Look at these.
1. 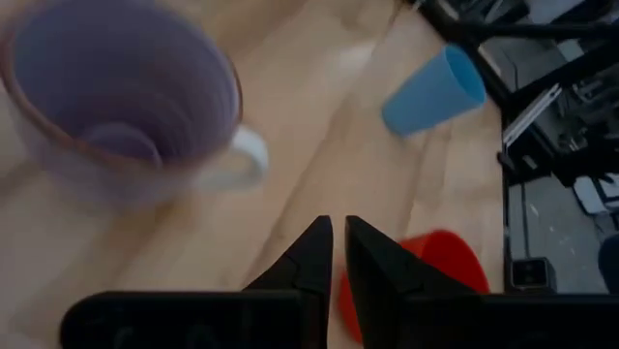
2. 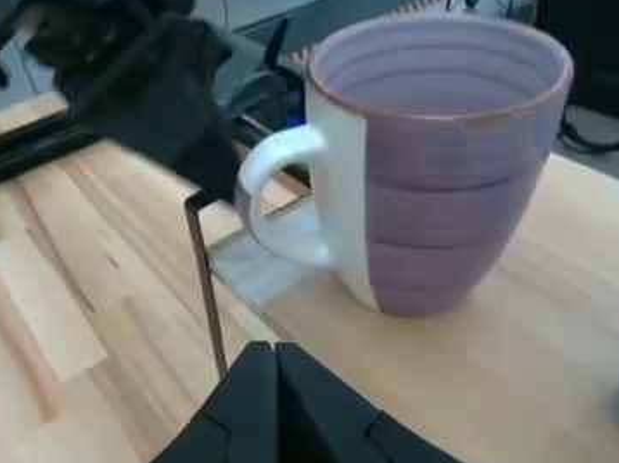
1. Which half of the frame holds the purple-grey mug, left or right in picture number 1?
Left
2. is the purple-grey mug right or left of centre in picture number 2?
Right
